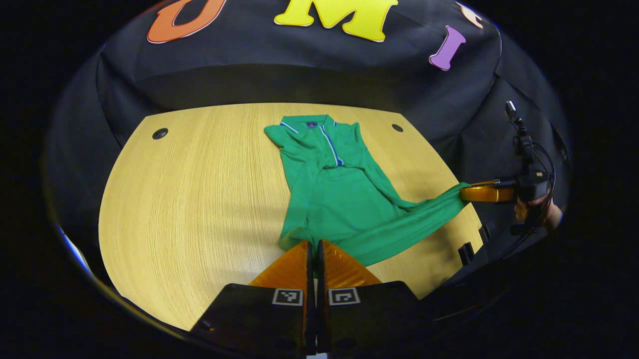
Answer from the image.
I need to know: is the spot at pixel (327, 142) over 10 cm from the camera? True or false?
true
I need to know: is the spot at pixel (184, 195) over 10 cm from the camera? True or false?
true
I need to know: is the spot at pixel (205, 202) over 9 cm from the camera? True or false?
true
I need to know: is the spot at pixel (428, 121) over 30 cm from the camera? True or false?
true
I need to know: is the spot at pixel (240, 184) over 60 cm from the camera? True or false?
false
